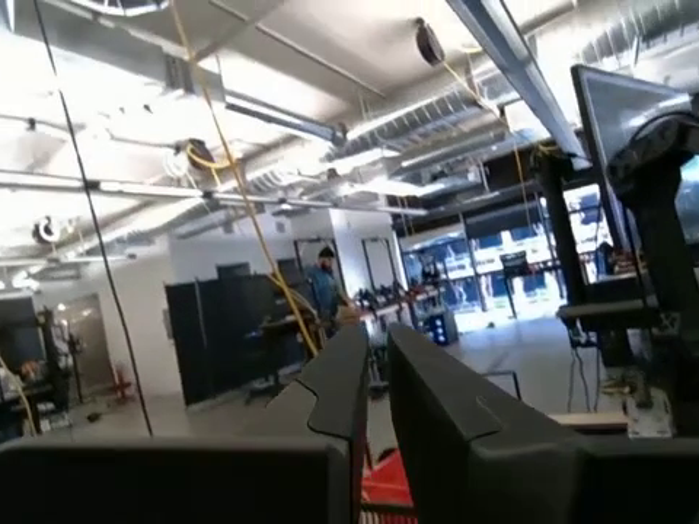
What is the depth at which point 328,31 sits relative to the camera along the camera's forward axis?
11.285ft

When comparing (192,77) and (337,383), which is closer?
(337,383)

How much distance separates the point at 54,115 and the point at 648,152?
378.2cm

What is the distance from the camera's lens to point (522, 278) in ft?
16.331

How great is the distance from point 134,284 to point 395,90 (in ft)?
11.790

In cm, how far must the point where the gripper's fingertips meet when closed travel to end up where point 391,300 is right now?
500.2

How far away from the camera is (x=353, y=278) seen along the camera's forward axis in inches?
204.55

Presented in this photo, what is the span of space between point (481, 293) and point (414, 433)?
5.113 meters

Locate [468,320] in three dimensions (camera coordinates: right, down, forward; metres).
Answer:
(1.233, 0.616, 4.975)

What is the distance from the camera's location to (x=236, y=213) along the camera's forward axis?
221.42 inches

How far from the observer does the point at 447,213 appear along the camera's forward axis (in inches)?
207.72

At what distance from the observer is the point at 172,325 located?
5171mm

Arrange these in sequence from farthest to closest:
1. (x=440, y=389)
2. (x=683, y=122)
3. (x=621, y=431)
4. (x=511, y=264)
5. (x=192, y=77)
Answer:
(x=511, y=264)
(x=192, y=77)
(x=621, y=431)
(x=683, y=122)
(x=440, y=389)

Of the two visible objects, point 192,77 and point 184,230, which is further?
point 184,230

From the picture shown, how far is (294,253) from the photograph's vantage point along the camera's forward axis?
5.365m

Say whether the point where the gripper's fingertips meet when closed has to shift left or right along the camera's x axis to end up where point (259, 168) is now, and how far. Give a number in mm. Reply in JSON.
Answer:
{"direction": "left", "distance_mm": 970}

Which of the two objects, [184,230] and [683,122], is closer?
[683,122]

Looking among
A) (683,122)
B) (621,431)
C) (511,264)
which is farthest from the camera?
(511,264)

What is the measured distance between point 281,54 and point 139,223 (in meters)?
2.964

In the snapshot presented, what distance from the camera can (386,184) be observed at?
5.472 meters

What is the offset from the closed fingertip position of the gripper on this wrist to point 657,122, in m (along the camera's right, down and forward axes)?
(0.379, -0.194, 0.494)

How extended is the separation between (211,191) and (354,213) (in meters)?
1.587

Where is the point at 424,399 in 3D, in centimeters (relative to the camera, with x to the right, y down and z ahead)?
(1.2, 2.2, 7.5)

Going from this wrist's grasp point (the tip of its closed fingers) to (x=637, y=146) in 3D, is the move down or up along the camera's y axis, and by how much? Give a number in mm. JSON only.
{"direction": "up", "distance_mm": 175}

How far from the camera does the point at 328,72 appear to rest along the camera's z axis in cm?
393.8

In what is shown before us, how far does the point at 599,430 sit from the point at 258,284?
4933mm

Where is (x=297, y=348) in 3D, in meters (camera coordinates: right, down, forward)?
(-0.585, 0.973, 5.278)
